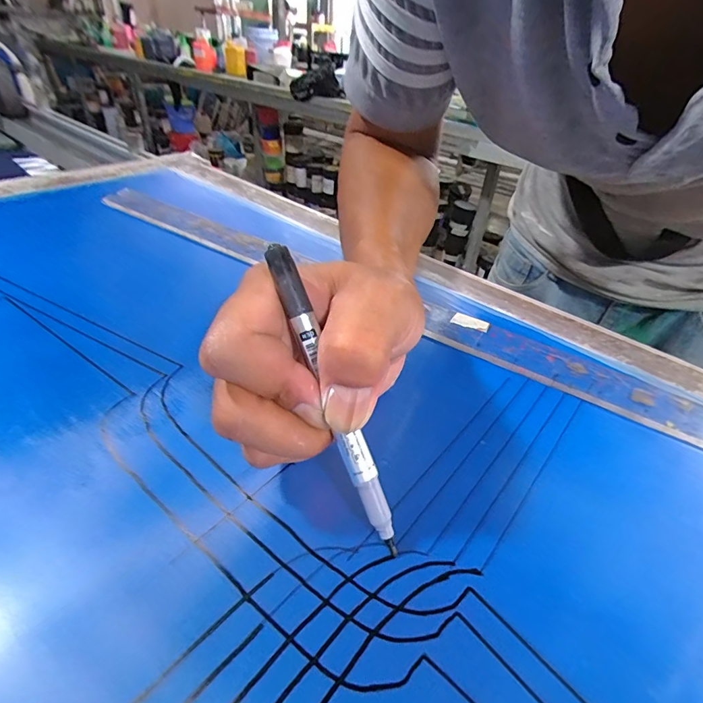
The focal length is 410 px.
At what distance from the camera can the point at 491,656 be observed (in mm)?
138

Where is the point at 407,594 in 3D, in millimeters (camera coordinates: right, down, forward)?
(21, 91, 150)

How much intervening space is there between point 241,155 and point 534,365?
2.557 metres

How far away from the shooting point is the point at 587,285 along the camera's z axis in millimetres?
478

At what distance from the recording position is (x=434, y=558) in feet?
0.529

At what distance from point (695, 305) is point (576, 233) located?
0.144 metres

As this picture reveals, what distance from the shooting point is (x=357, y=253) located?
24.6 centimetres

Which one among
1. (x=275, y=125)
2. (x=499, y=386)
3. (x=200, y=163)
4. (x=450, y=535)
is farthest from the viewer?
(x=275, y=125)

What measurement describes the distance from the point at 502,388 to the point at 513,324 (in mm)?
73

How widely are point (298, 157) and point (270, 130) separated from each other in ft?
0.546

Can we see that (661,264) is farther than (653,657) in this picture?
Yes

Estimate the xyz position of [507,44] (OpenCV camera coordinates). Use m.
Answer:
(0.091, -0.177, 0.241)

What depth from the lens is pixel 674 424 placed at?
22.4cm

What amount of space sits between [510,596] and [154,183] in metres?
0.491

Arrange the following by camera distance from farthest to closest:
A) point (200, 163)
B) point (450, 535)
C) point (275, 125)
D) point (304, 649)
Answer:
point (275, 125) > point (200, 163) > point (450, 535) > point (304, 649)

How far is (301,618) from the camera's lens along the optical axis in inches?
5.60

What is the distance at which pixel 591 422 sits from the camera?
0.736 ft

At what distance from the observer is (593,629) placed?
0.477 ft

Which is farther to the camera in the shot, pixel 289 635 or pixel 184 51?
pixel 184 51

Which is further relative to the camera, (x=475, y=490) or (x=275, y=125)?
(x=275, y=125)

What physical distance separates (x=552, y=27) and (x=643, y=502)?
246 mm

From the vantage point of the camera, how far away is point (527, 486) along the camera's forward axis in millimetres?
190

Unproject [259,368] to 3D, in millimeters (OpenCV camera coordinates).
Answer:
(-30, 6, 139)
